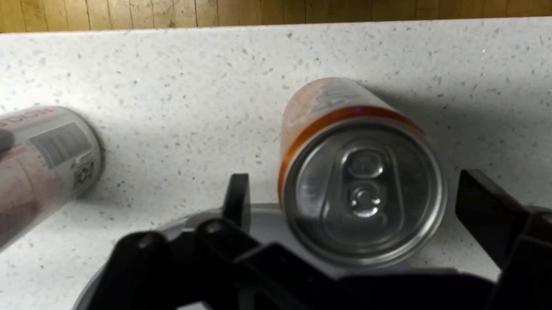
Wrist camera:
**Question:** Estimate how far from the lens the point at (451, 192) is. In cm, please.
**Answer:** 23.9 cm

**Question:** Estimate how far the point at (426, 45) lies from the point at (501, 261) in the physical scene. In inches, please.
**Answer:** 5.0 in

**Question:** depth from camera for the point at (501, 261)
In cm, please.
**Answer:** 13.0 cm

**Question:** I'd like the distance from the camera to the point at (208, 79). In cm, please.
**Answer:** 22.3 cm

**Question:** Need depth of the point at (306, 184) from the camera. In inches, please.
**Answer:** 5.0 in

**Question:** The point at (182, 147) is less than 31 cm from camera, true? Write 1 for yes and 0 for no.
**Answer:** 1

